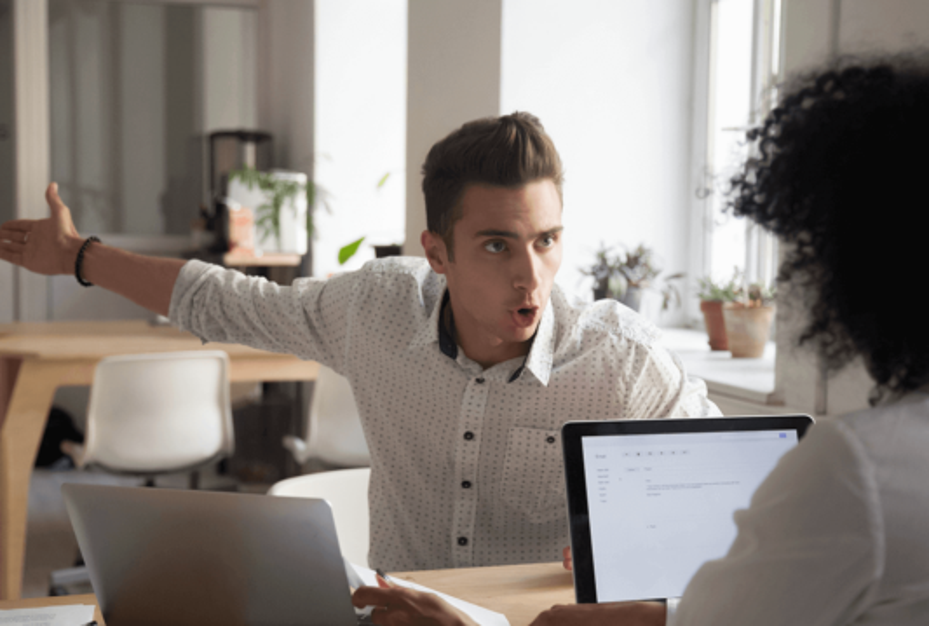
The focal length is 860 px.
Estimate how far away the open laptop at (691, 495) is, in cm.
103.3
